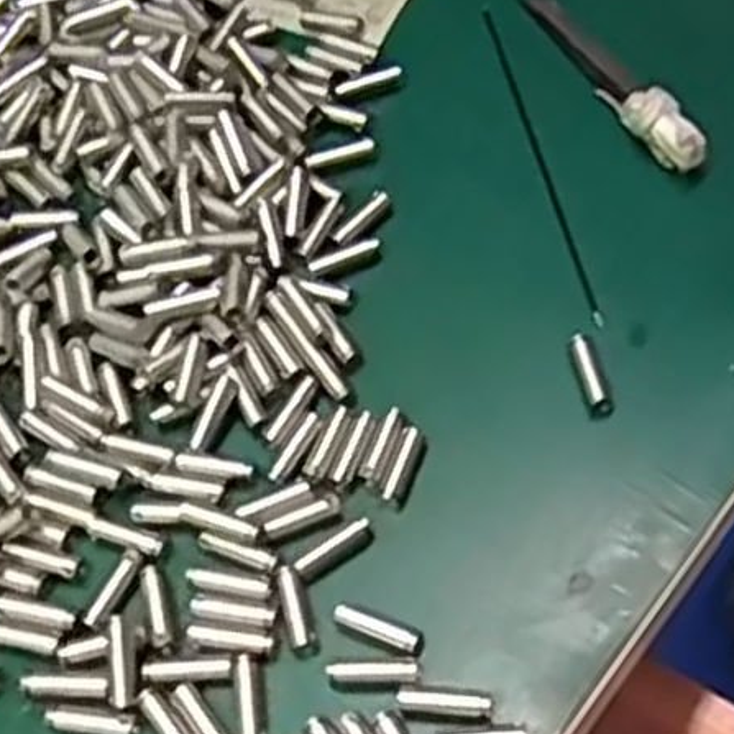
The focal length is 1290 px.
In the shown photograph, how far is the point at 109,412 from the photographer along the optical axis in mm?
404

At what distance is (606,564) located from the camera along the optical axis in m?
0.358

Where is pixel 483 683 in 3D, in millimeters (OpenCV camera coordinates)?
(32, 86, 346)

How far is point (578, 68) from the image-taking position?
18.03 inches

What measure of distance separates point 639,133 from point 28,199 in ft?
0.705

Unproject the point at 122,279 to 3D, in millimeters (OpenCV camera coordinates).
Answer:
(-81, -29, 432)

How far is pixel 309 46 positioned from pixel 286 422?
0.165m

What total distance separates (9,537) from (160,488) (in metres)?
0.046

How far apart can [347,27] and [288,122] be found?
52 millimetres

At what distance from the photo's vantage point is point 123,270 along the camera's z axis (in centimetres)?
43.4

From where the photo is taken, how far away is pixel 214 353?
16.09 inches

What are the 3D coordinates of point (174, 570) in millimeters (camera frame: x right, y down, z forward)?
(-56, 59, 376)

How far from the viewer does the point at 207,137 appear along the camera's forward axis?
45.2 cm

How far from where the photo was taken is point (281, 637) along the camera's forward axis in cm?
35.8

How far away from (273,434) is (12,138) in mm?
167

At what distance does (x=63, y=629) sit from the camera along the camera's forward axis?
0.369m

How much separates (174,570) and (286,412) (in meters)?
0.058

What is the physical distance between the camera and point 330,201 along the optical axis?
437 millimetres
